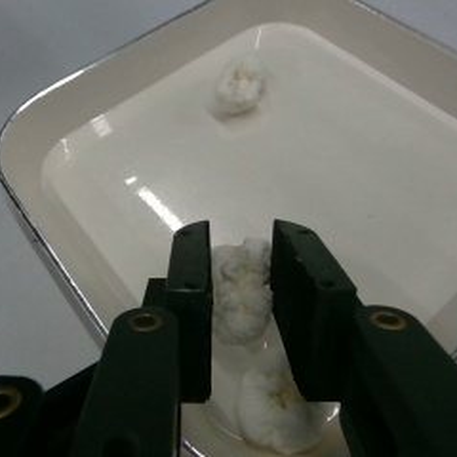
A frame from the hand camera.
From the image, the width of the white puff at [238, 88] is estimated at 1.7 centimeters.
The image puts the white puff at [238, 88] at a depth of 15.3 centimeters.
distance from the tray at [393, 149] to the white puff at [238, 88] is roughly 5.9 centimeters
